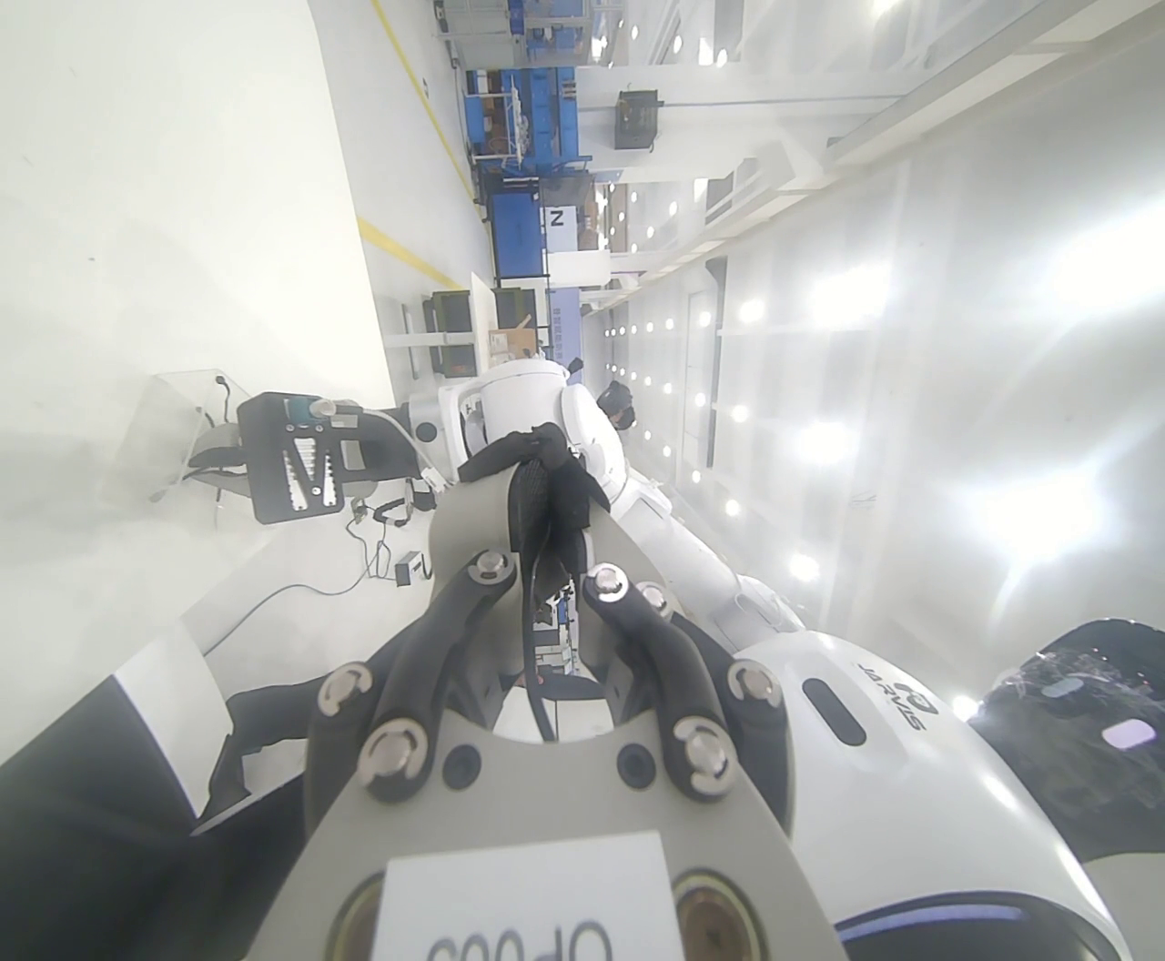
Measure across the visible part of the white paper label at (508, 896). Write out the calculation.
Actual size ≈ 3.5 cm
Opposite edges: (383, 896), (671, 896)
Apparent size = 671 - 383 = 288 px
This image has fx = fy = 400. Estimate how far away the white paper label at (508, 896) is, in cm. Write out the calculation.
Distance = focal length * actual size / apparent size = 400 * 3.5 / 288 = 4.9 cm
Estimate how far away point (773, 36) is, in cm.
431.3
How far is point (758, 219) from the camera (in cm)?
533.6
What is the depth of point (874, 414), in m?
4.168
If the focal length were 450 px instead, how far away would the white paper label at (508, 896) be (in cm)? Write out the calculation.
Distance = focal length * actual size / apparent size = 450 * 3.5 / 288 = 5.5 cm
